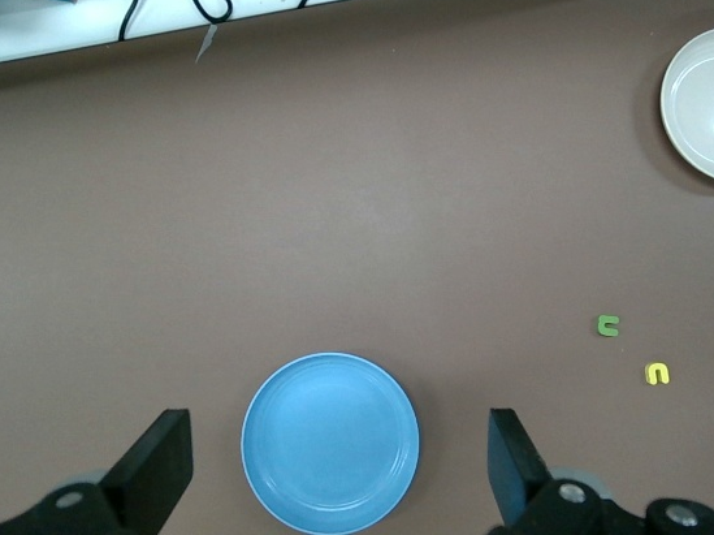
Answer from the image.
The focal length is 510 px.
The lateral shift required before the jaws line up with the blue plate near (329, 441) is 40 millimetres left.
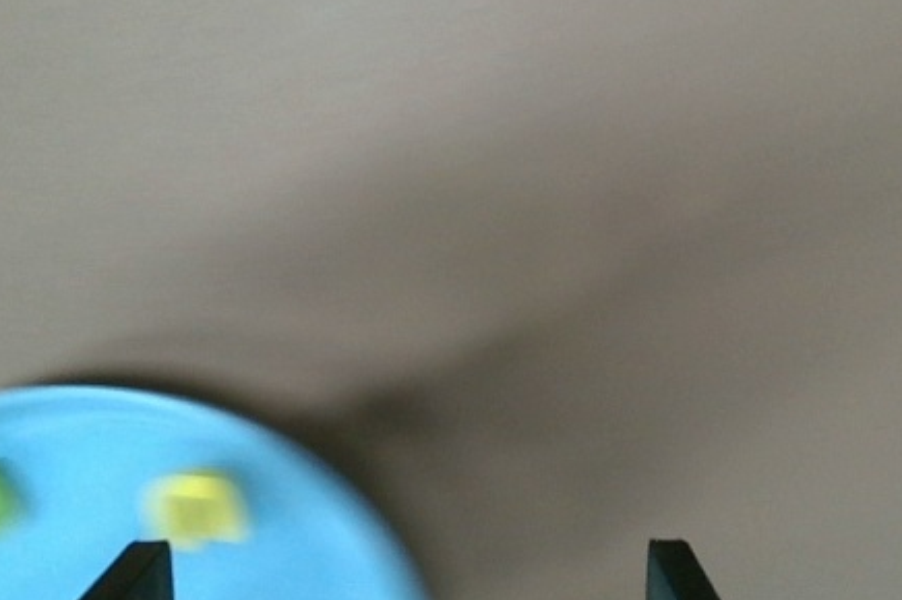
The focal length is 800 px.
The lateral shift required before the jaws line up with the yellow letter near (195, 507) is 74 millimetres left.
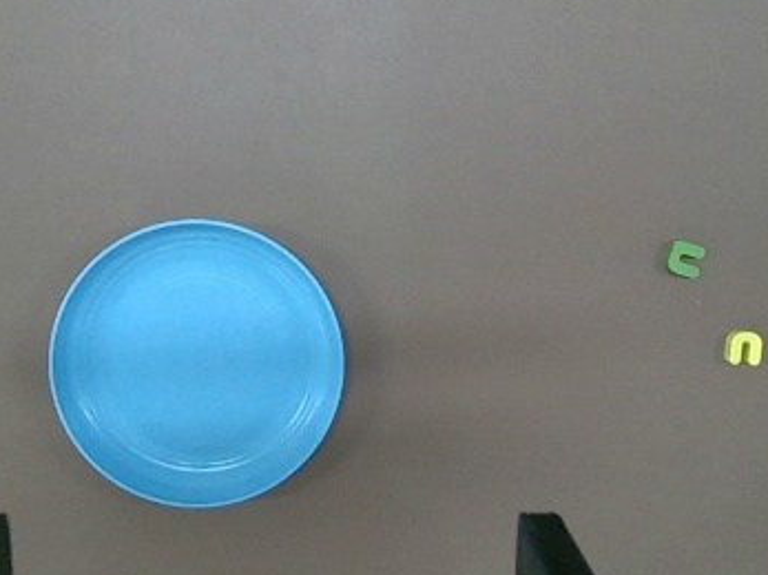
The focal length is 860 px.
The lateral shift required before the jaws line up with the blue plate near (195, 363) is 77 millimetres left.
